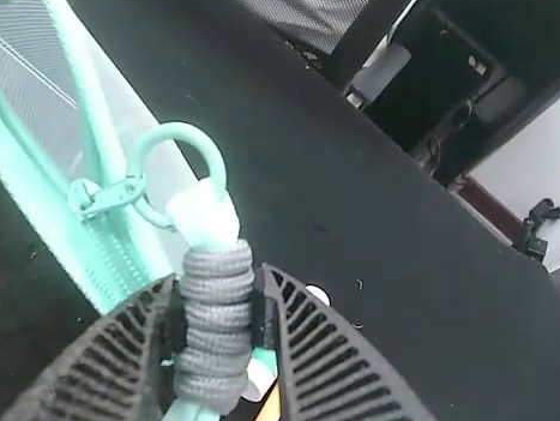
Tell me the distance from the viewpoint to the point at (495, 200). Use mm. 2056
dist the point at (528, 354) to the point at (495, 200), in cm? 175.8
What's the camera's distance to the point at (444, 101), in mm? 1978
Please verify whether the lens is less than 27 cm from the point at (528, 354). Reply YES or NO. NO
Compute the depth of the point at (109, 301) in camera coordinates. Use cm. 14.9
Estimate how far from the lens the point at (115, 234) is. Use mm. 150
